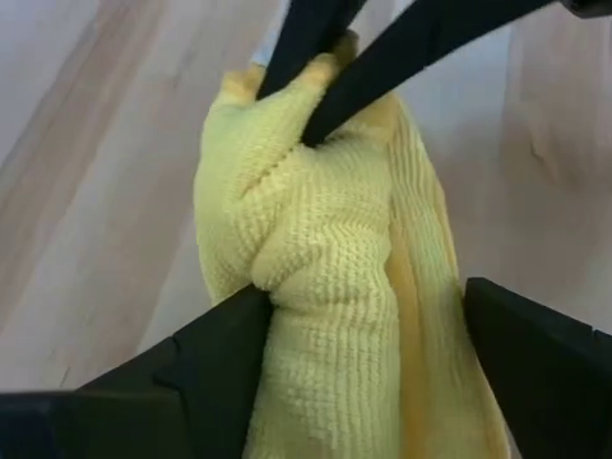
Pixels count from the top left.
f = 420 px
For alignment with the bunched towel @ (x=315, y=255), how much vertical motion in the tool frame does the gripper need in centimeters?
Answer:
Estimate: 2.1 centimeters up.
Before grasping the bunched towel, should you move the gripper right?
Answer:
no
